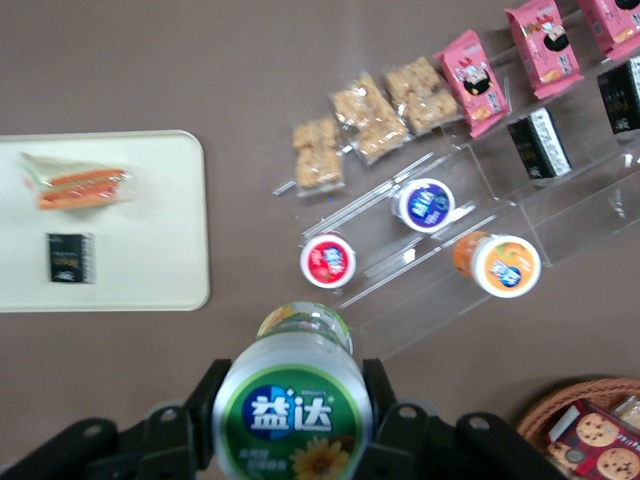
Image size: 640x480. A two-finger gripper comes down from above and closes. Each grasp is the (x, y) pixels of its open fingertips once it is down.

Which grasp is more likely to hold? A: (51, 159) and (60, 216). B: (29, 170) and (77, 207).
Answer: A

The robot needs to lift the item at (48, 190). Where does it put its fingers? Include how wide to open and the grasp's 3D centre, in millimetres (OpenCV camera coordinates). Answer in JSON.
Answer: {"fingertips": [[50, 161], [59, 214]], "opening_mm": 70, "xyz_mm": [-356, -69, 504]}

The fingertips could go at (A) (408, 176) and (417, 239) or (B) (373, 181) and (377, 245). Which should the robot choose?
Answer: A

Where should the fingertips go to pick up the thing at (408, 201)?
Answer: [[420, 172], [421, 240]]

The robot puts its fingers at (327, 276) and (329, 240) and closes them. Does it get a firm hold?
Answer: No

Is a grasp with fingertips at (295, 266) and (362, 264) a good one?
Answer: Yes

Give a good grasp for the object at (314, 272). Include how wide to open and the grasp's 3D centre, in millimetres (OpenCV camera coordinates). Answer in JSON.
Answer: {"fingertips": [[295, 249], [362, 267]], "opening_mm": 77, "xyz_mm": [5, 20, 428]}

